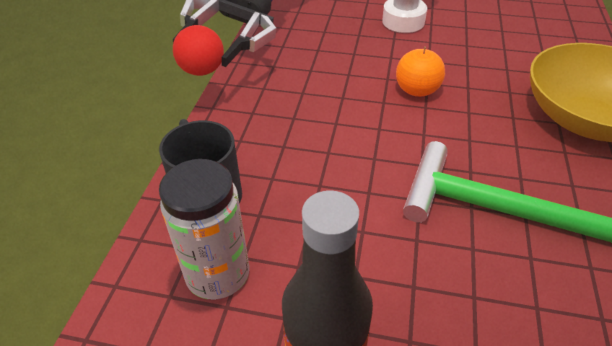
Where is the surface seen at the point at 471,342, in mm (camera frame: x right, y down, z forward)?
(150, 154, 453)

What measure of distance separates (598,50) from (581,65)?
1.12 inches

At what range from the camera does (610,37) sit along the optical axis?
2.681ft

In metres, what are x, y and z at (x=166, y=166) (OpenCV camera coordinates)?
(-0.143, -0.006, 0.509)

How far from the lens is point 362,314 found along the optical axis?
0.31m

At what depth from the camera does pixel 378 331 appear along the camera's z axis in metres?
0.46

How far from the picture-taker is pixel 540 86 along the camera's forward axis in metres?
0.69

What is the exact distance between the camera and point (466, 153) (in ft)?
2.06

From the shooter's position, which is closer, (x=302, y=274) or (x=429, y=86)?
(x=302, y=274)

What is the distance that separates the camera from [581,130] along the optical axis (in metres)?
0.60

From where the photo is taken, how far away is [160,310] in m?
0.48

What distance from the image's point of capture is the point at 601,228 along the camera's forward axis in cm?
51.5

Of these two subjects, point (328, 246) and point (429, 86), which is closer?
point (328, 246)

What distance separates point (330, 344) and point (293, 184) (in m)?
0.30

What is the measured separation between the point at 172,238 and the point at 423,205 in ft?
0.87

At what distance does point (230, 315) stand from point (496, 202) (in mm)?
306

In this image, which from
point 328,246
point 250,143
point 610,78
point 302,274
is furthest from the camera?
point 610,78
